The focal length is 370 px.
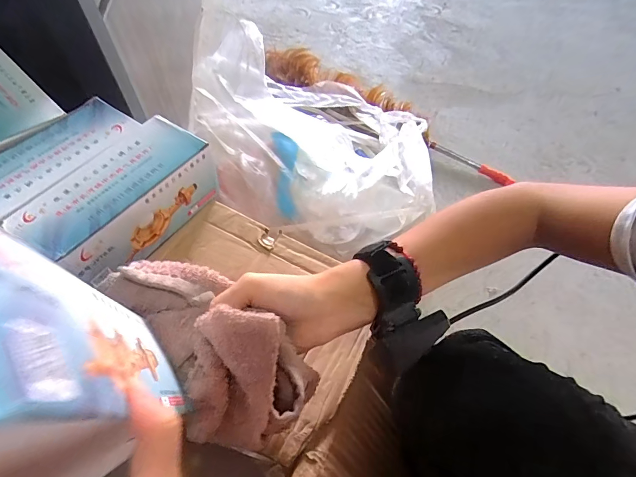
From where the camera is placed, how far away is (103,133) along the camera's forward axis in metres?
0.394

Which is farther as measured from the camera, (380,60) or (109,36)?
(380,60)

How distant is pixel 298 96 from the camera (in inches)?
34.96

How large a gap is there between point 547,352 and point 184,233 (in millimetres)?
701

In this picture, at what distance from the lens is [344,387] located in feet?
1.050

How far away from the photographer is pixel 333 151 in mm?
691

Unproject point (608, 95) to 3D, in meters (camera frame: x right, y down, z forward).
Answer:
(0.845, -0.415, 1.087)

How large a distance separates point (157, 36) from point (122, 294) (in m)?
0.648

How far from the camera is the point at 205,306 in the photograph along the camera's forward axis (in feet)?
0.907

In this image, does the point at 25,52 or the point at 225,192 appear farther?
the point at 225,192

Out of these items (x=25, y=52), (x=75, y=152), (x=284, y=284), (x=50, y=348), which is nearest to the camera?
(x=50, y=348)

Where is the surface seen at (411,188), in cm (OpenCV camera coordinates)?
(17.0, -9.0, 67.3)

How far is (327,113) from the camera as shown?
35.90 inches

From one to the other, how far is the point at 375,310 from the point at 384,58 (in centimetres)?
106.8

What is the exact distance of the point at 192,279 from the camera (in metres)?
0.279

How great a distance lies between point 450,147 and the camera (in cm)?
93.1

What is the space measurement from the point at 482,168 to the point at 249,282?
2.641 ft

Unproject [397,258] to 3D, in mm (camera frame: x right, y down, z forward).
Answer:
(63, 16, 290)

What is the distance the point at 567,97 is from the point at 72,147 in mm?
1235

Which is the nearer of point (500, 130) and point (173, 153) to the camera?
point (173, 153)

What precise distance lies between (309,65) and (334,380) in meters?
0.874

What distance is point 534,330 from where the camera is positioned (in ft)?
2.357

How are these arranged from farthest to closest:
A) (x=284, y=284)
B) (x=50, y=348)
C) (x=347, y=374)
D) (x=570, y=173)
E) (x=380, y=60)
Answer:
1. (x=380, y=60)
2. (x=570, y=173)
3. (x=347, y=374)
4. (x=284, y=284)
5. (x=50, y=348)
